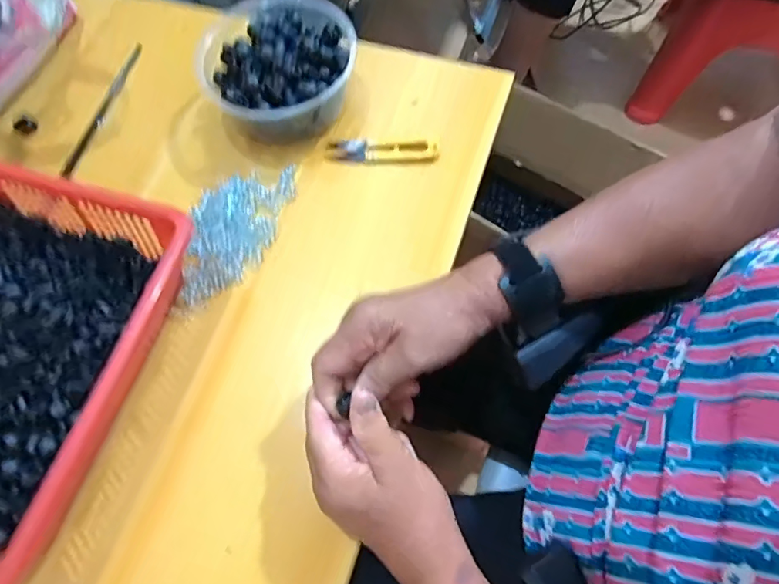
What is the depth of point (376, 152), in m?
0.449
